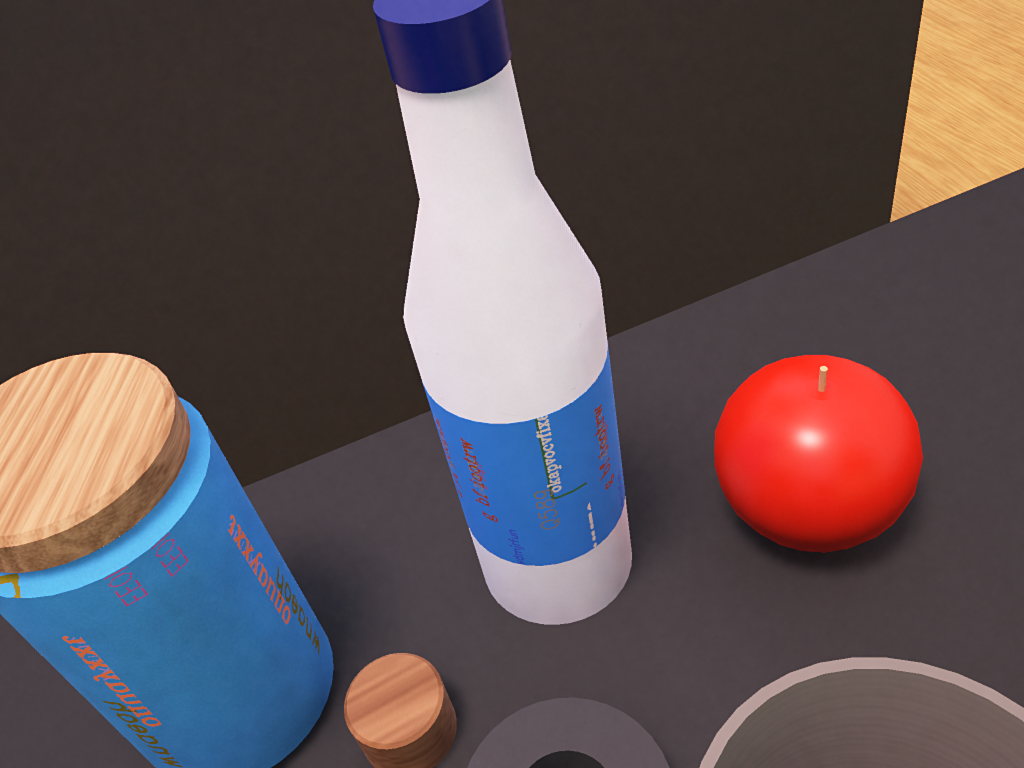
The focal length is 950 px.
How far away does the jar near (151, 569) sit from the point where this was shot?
Roughly 10.0 inches
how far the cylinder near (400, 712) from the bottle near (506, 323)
Roughly 5.7 inches
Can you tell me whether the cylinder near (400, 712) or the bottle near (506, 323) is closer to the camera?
The bottle
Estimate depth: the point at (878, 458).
Roughly 12.7 inches
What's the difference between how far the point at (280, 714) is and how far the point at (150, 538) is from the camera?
Roughly 2.8 inches
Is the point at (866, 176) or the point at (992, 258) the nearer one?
The point at (992, 258)
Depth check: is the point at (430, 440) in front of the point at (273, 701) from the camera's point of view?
No
